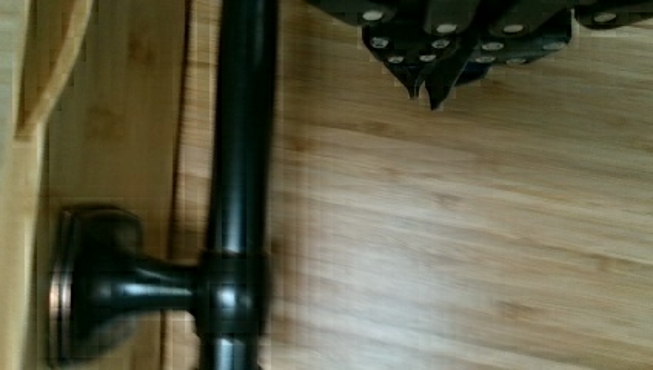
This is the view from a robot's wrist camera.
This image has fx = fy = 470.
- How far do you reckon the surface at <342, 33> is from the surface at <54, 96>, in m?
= 0.141
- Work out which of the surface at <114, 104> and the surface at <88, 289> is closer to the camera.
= surface at <88, 289>
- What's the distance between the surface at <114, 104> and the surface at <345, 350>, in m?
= 0.151
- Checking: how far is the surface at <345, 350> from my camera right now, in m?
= 0.230
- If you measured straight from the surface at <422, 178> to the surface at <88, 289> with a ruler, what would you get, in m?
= 0.152
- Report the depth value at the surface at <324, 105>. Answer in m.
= 0.243
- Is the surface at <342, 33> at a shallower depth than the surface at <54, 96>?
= No
